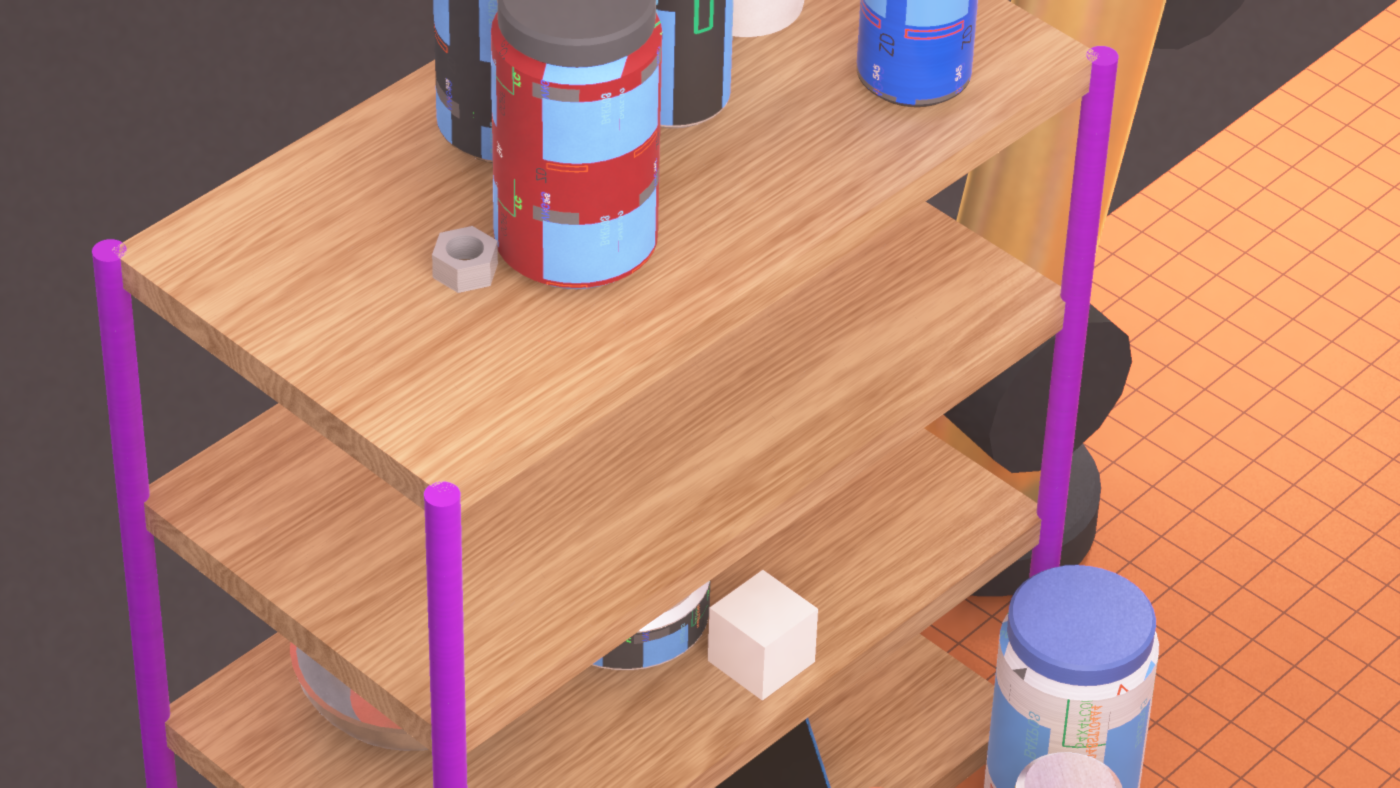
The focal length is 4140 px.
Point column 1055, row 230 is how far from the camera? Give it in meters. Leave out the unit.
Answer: 2.17
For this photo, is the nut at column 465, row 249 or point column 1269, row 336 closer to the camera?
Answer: nut at column 465, row 249
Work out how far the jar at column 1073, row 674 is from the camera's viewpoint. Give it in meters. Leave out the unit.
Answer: 2.07
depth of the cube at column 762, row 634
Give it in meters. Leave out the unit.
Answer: 2.00
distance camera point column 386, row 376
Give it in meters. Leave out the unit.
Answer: 1.75
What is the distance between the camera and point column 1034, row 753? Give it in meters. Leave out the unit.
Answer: 2.11
